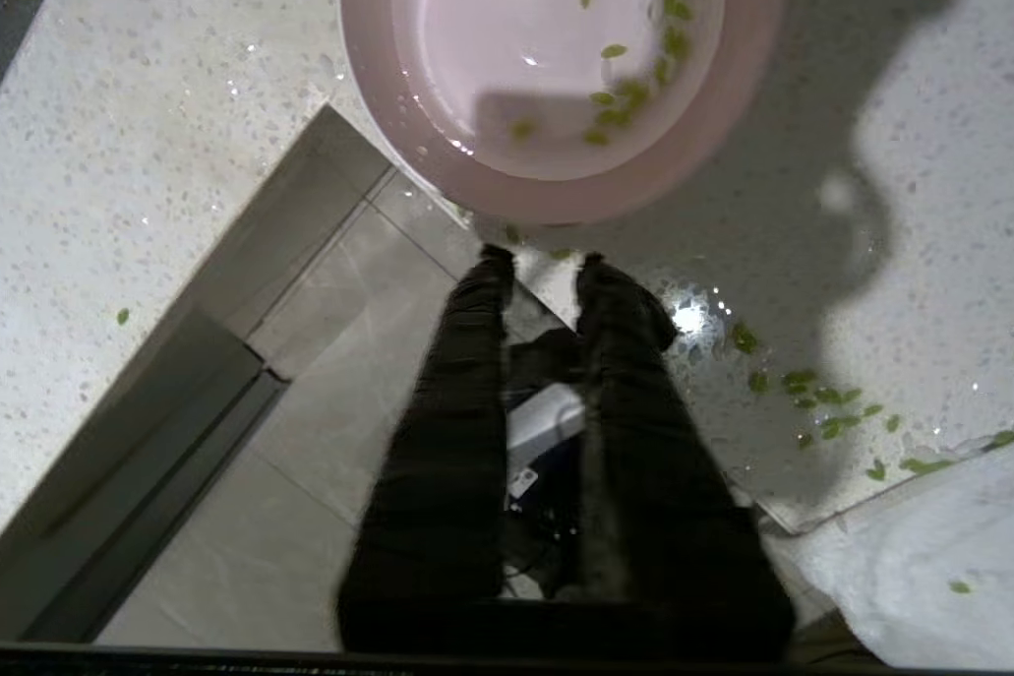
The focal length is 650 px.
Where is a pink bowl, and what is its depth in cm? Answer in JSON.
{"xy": [559, 77], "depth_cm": 22.1}
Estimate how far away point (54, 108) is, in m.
0.250
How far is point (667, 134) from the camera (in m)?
0.219
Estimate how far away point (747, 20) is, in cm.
20.3
